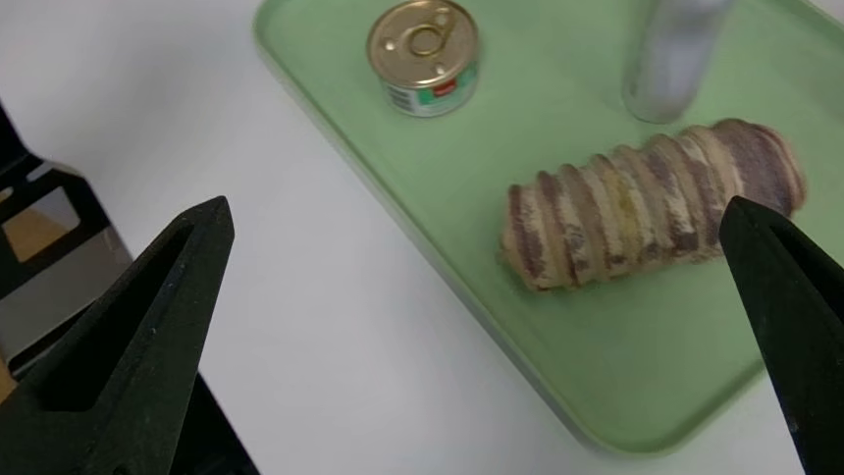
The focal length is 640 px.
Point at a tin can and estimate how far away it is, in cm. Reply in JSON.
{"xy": [425, 36], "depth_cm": 37.7}
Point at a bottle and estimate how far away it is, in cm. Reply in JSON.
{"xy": [656, 78], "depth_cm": 33.2}
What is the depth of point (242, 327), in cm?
36.6
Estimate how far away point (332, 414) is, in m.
0.34
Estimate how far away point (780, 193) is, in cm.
31.1
